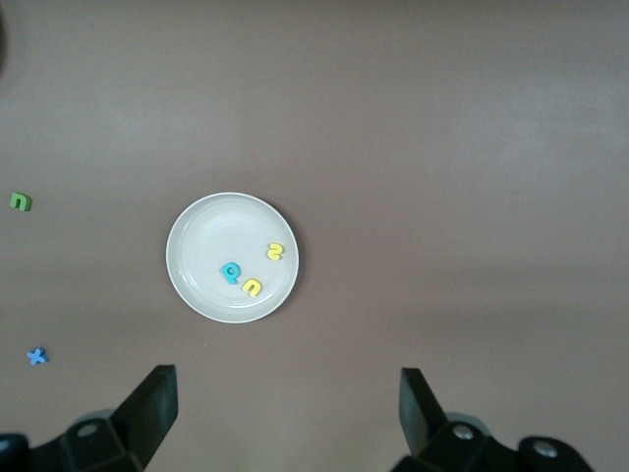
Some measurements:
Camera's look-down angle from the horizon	81°
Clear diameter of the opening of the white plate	18.6 cm
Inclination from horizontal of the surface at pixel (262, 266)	2°
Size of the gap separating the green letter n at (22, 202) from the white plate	22.6 cm
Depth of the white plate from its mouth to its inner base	1.6 cm
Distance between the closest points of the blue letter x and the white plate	25.7 cm
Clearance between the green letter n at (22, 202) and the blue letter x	22.5 cm
